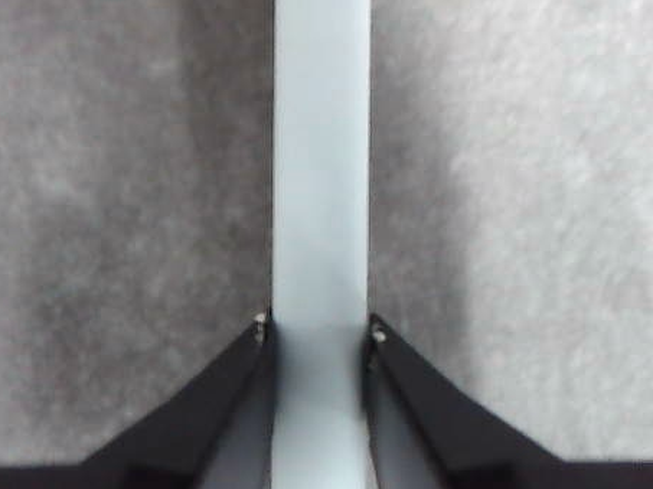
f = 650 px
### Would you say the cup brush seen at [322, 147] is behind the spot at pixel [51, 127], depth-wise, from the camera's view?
no

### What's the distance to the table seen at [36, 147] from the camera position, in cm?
13.9 cm

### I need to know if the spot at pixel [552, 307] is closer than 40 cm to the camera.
yes

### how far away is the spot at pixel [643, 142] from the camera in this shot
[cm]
16.3 cm

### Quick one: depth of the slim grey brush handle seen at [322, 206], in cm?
11.8 cm

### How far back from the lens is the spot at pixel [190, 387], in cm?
10.0 cm

